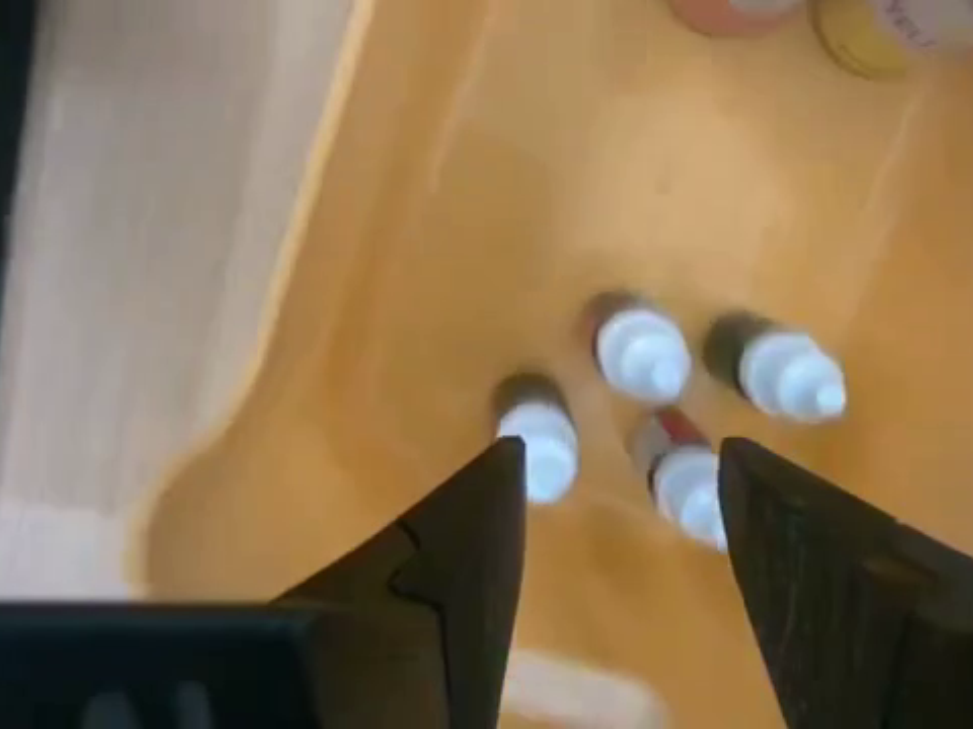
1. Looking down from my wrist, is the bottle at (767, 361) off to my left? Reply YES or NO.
NO
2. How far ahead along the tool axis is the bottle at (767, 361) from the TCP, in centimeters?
4 centimeters
